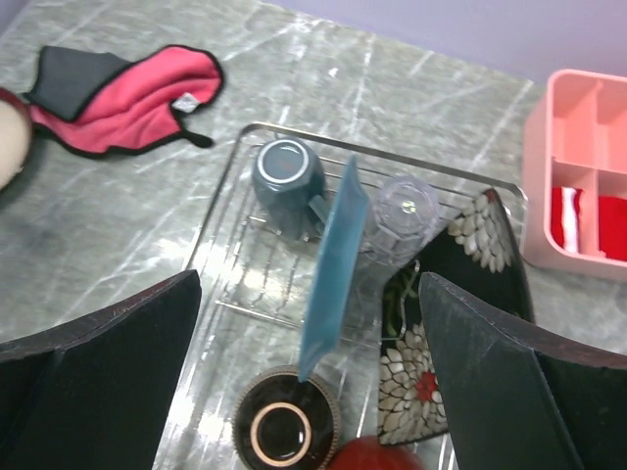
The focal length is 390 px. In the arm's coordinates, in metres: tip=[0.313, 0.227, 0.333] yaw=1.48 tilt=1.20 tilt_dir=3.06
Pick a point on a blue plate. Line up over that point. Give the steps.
Blue plate: at (345, 225)
Spot straight below the gripper: (323, 319)
Offset right in the image ≈ 0.017 m
Offset up in the image ≈ 0.066 m
Image right, in the arm's axes = (cos(yaw), sin(yaw)) = (cos(1.48), sin(1.48)) = (0.091, 0.996)
Image up, in the arm's axes = (-sin(yaw), cos(yaw)) = (-0.996, 0.091)
Move = offset right × image right + offset up × image up = 0.017 × (0.091, 0.996) + 0.066 × (-0.996, 0.091) = (-0.064, 0.023) m
Target = tip + move = (0.313, 0.227) + (-0.064, 0.023) = (0.249, 0.250) m
Length of the move = √((-0.064)² + 0.023²) = 0.068 m
Lined up before moving (within 0.02 m)? 0.068 ≥ 0.02, so no
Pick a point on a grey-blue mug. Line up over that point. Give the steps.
Grey-blue mug: at (288, 171)
Spot straight below the gripper: (323, 319)
Offset right in the image ≈ -0.034 m
Offset up in the image ≈ 0.140 m
Image right, in the arm's axes = (cos(yaw), sin(yaw)) = (cos(1.48), sin(1.48)) = (0.091, 0.996)
Image up, in the arm's axes = (-sin(yaw), cos(yaw)) = (-0.996, 0.091)
Move = offset right × image right + offset up × image up = -0.034 × (0.091, 0.996) + 0.140 × (-0.996, 0.091) = (-0.143, -0.021) m
Target = tip + move = (0.313, 0.227) + (-0.143, -0.021) = (0.170, 0.206) m
Length of the move = √((-0.143)² + (-0.021)²) = 0.145 m
Lined up before moving (within 0.02 m)? 0.145 ≥ 0.02, so no
